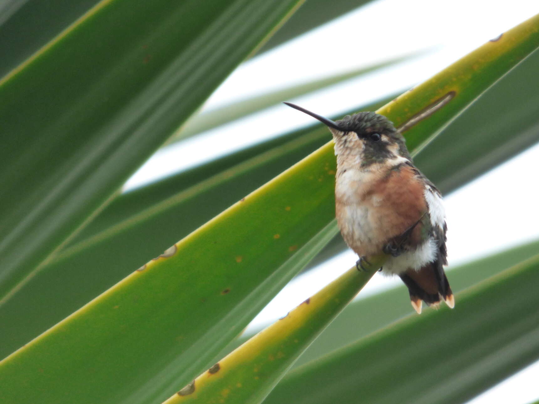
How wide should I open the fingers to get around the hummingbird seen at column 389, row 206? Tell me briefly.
Somewhere near 33 mm.
